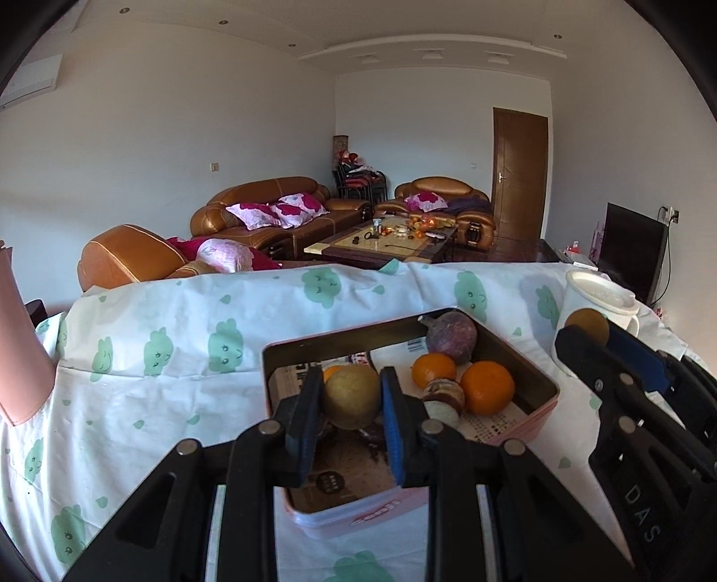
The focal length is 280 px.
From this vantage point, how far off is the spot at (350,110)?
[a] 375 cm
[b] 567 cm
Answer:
a
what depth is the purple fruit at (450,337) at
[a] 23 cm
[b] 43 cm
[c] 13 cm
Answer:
a
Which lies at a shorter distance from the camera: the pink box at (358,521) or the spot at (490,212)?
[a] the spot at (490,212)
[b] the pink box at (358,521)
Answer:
b
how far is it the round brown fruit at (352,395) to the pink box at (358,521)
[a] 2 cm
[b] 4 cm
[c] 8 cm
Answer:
c
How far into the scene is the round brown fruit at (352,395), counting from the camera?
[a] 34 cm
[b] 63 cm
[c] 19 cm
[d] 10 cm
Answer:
d
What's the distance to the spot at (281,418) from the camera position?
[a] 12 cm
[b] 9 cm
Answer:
b
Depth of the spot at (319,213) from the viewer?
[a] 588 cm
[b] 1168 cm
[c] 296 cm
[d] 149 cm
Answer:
c
